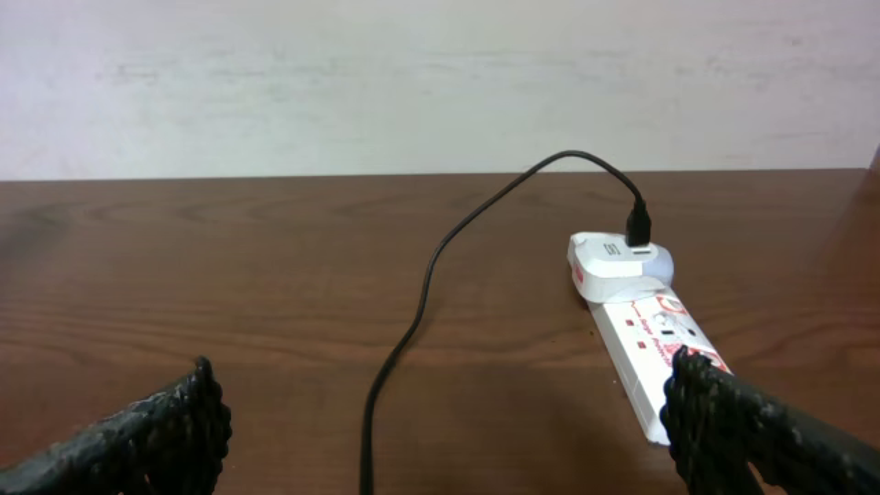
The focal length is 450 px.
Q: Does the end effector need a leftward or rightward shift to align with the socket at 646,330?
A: Right.
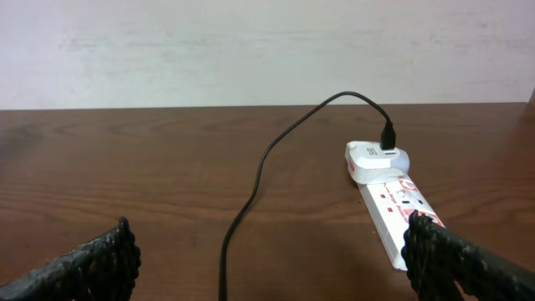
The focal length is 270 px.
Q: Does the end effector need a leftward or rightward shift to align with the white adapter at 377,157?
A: Right.
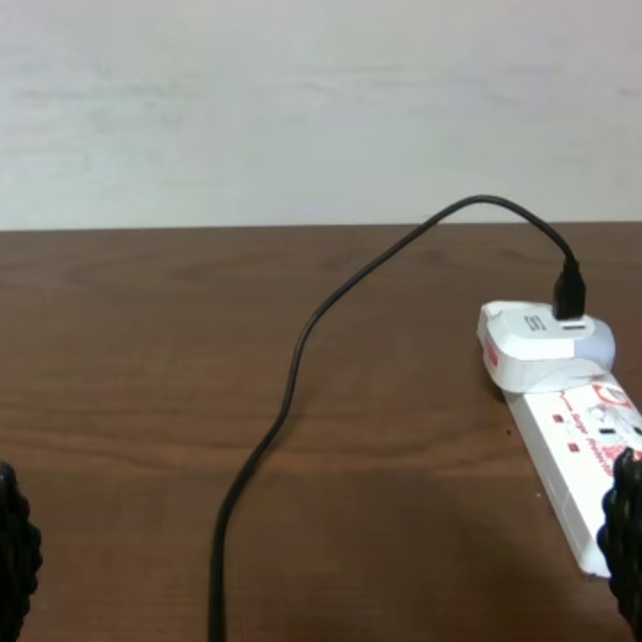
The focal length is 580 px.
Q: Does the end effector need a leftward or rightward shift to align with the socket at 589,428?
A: Right.
